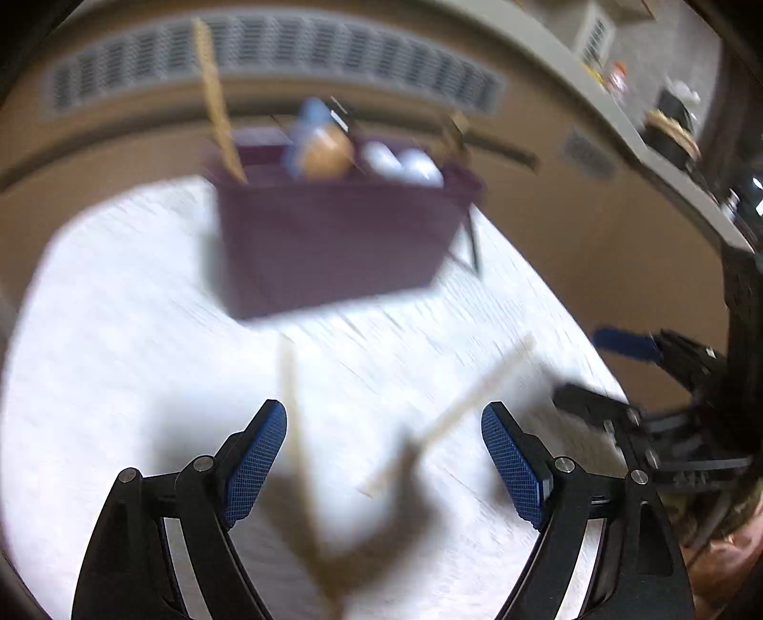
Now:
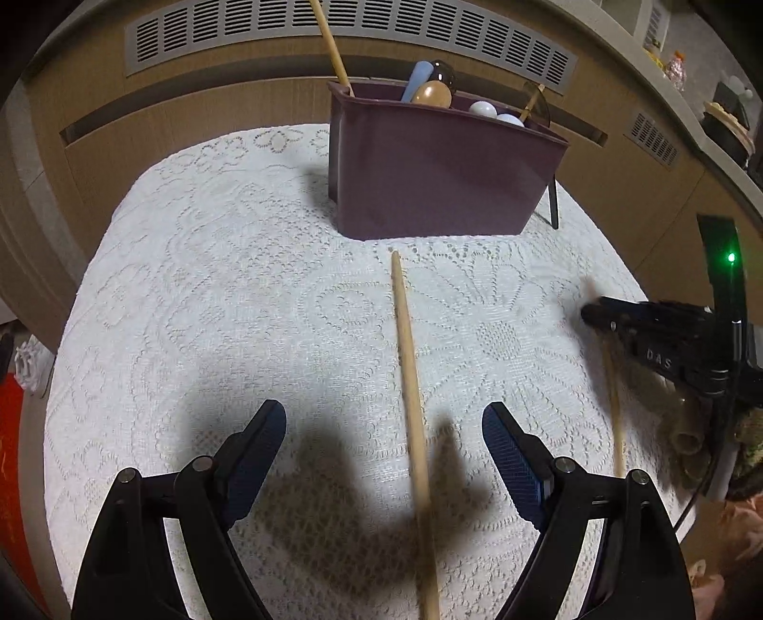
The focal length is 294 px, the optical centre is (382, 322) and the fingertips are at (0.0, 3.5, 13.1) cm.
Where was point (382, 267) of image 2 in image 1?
[269, 355]
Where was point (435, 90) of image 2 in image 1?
[327, 150]
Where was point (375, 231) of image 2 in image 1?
[265, 308]
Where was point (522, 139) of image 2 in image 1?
[429, 196]
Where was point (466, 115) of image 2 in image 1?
[361, 184]
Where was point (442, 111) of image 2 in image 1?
[332, 184]
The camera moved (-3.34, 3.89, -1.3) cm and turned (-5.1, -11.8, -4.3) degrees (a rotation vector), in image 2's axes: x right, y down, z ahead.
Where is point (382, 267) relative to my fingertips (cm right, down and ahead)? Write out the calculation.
In image 1: (269, 355)
Lens distortion: small
With the camera's turn undone = (269, 355) rotated by (5.1, 11.8, 4.3) degrees = (334, 322)
Shift in y = 322 − 267 = 55 px
Pixels from centre = 322 − 322 = 0 px
Depth = (focal length × move down − pixels from centre × move ahead) / shift = (294 × 3.89 − 0 × (-1.3)) / 55 = (1143.66 − 0) / 55 = 1143.66 / 55 = 20.8 cm
Right of the camera = (x − centre x) × depth / focal length = (382 − 382) × 20.8 / 294 = 0.0 cm
Down from the camera = (y − centre y) × depth / focal length = (267 − 322) × 20.8 / 294 = -3.9 cm
Offset = (right, down, depth) − fingertips = (0.0, -3.9, 20.8) − (0.0, 3.5, 13.1) = (0.0, -7.4, 7.7) cm
Between the fingers? no
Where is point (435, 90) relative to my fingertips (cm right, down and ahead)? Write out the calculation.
In image 1: (327, 150)
Lens distortion: too large to triangulate
Estimated depth ≈ 16.8 cm
Right of the camera ≈ 4.0 cm
Down from the camera ≈ -17.5 cm
Offset = (right, down, depth) − fingertips = (4.0, -17.5, 16.8) − (0.0, 3.5, 13.1) = (4.0, -21.0, 3.7) cm
Between the fingers? no
